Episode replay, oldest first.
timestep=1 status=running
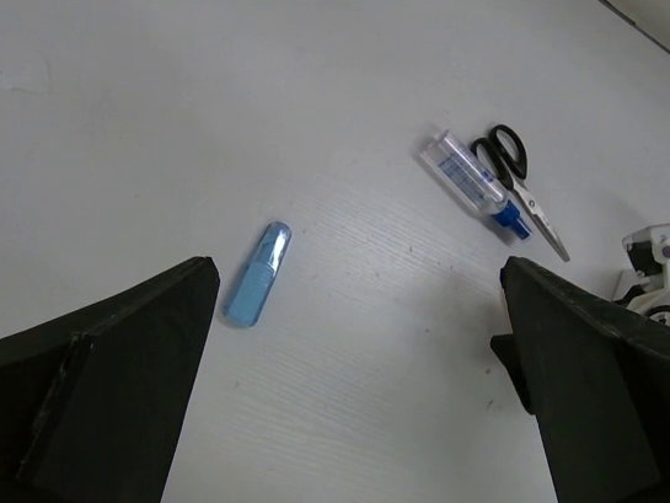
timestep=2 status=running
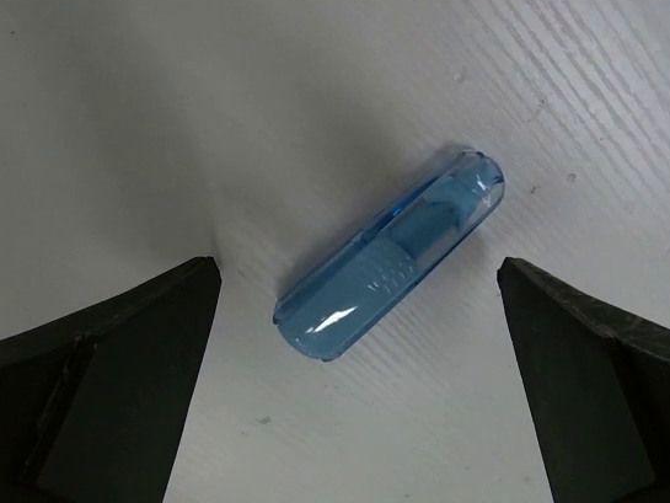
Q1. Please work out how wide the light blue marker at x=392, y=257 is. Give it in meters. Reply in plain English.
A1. From the image, the width of the light blue marker at x=392, y=257 is estimated at 0.023m.

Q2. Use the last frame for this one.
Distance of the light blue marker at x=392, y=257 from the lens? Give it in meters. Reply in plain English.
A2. In camera coordinates, the light blue marker at x=392, y=257 has a depth of 0.144m.

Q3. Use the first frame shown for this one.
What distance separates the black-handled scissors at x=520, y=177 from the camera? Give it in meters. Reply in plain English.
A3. The distance from the camera to the black-handled scissors at x=520, y=177 is 0.491m.

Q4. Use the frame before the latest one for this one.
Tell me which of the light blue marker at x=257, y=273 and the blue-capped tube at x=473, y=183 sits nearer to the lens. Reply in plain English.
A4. Of the two, the light blue marker at x=257, y=273 and the blue-capped tube at x=473, y=183, the one nearest the camera is the light blue marker.

